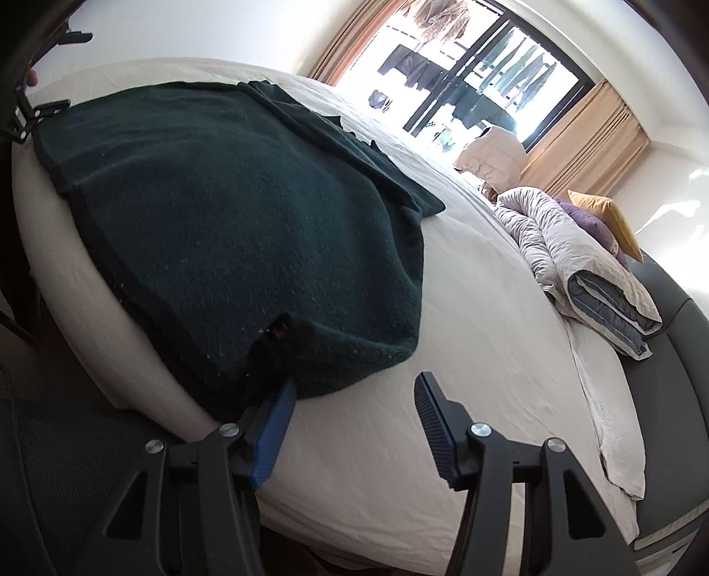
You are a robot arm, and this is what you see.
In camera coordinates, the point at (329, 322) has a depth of 157 millimeters.
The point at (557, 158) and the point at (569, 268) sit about 1817 millimeters from each other.
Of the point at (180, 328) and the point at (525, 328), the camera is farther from the point at (525, 328).
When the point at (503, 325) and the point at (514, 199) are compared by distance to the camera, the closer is the point at (503, 325).
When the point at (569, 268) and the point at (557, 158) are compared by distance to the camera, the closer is the point at (569, 268).
